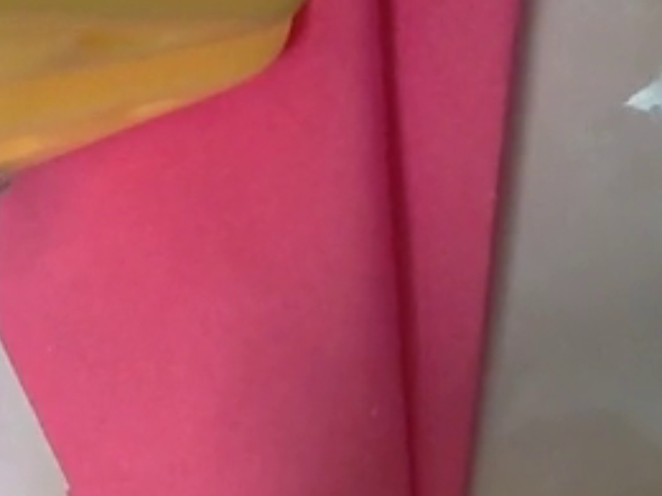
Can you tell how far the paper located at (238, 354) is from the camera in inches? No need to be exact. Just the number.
4
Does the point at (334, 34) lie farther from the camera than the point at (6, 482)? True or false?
false
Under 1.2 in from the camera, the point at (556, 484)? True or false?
false
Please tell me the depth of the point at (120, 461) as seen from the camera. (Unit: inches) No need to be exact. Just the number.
4
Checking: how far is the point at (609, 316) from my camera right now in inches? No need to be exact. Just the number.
3
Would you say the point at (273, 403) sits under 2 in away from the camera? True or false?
false
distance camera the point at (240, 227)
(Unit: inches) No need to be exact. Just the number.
4
